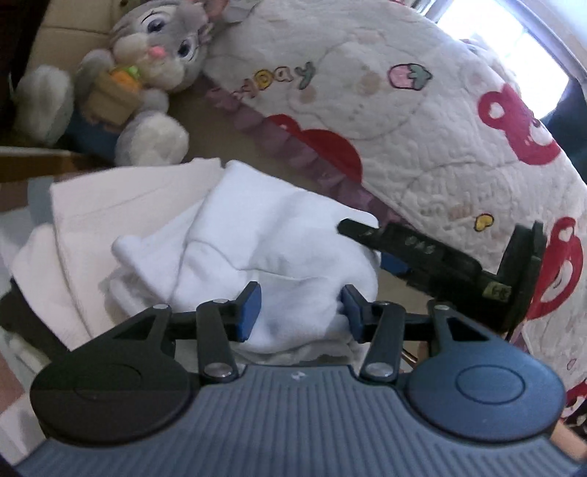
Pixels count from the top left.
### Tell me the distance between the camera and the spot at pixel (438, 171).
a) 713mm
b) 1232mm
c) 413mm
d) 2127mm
c)

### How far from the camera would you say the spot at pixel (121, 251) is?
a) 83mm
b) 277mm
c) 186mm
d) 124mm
d)

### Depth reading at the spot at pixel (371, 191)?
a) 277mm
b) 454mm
b)

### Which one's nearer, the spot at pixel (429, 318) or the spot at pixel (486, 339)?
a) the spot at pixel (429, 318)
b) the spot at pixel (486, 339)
b)

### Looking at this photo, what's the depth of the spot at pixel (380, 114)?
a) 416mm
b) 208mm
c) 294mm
a)

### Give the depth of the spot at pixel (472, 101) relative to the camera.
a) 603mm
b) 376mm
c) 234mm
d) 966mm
b)

